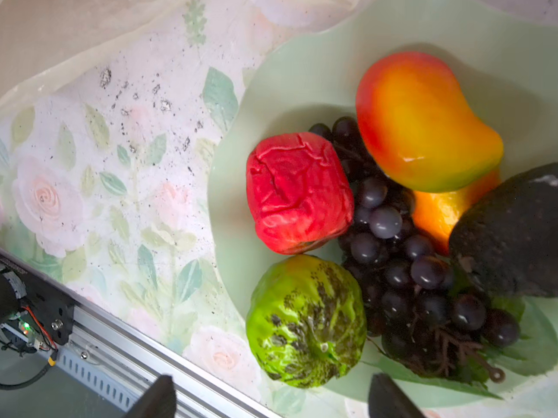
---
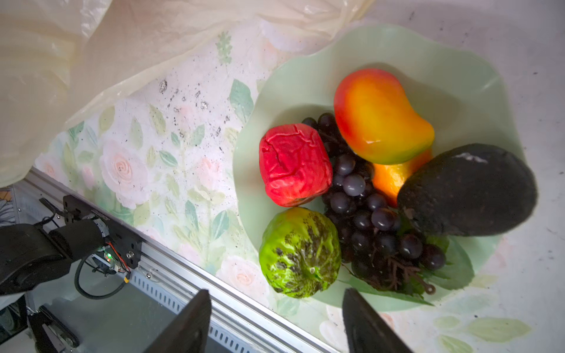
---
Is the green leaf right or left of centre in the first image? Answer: right
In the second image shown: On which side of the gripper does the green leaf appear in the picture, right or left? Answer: right
